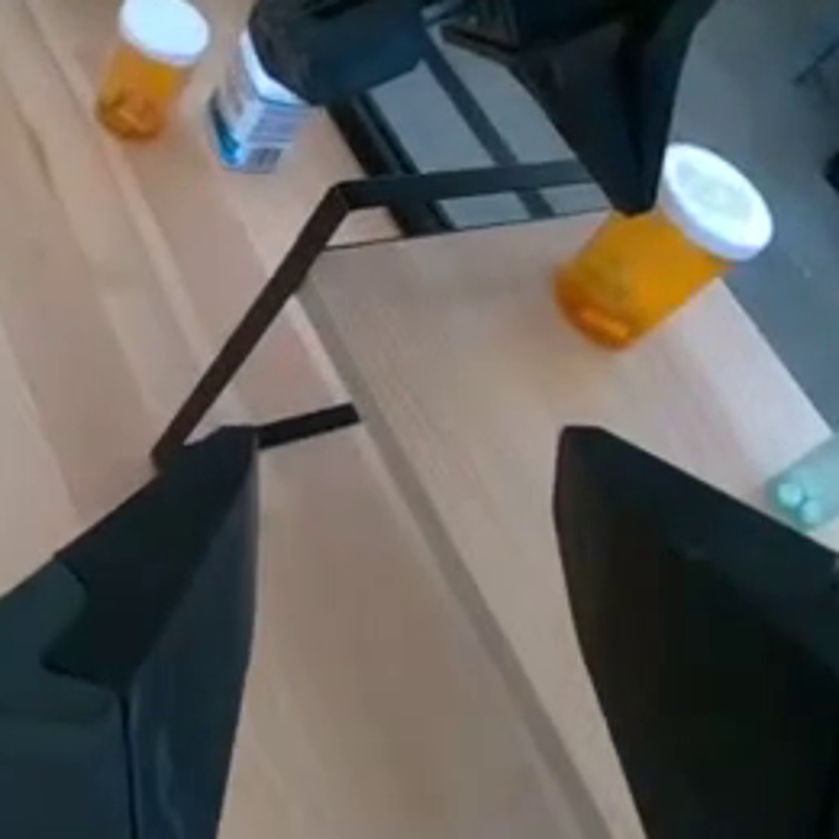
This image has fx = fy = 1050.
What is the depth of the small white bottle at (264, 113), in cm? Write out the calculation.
Real span ≈ 4.8 cm
Edge pixels: (218, 90), (299, 131)
Apparent span = √((299 - 218)² + (131 - 90)²) = 91 px
Depth = focal length · real span / apparent span = 1050 · 4.8 / 91 = 55.4 cm
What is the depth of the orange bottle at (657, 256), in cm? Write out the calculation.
Real span ≈ 7.7 cm
Edge pixels: (583, 331), (740, 174)
Apparent span = √((740 - 583)² + (331 - 174)²) = 222 px
Depth = focal length · real span / apparent span = 1050 · 7.7 / 222 = 36.4 cm
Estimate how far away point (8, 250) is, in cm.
48.2
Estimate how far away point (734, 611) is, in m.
0.070
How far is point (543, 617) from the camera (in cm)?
29.7
